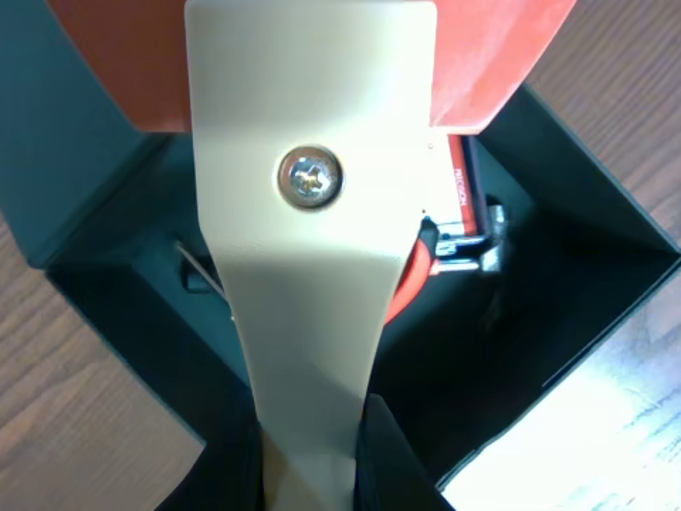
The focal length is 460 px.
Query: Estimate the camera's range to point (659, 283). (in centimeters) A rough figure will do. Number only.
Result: 19
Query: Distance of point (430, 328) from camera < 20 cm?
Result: No
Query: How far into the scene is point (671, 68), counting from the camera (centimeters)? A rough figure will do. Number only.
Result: 27
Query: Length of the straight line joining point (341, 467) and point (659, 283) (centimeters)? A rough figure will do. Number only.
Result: 17
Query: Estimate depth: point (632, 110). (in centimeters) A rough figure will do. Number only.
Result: 27
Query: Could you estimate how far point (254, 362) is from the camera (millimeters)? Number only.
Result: 77
